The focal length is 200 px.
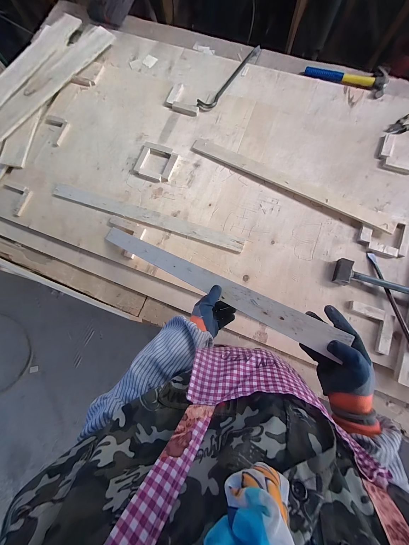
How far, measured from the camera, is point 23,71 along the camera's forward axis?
0.855 metres

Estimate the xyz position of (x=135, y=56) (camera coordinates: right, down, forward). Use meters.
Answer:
(-0.320, -1.009, 0.937)

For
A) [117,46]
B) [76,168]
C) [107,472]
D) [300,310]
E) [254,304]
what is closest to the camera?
[107,472]

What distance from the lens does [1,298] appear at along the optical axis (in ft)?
4.785

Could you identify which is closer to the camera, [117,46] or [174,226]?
[174,226]

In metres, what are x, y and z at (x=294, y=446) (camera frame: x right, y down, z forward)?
(0.083, 0.160, 0.185)

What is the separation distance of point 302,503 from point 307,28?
2.334 m

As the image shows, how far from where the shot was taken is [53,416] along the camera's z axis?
1255mm

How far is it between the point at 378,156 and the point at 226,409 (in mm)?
972

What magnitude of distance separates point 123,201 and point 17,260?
46.8 cm

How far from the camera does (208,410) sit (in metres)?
0.223

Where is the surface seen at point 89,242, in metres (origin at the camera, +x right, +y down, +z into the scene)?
(-0.421, -0.108, 0.736)

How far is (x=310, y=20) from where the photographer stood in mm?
1357

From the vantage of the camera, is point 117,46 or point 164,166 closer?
point 164,166

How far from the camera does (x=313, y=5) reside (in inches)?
50.67

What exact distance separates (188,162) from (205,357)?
726mm

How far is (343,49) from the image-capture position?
1.493m

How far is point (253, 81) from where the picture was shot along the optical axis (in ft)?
2.852

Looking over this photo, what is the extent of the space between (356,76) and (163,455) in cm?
133.8

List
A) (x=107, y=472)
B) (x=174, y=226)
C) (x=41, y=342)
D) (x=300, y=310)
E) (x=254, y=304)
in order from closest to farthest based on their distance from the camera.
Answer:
(x=107, y=472), (x=254, y=304), (x=300, y=310), (x=174, y=226), (x=41, y=342)

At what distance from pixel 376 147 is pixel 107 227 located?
3.351ft

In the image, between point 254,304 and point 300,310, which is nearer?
point 254,304

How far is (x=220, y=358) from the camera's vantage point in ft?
0.982
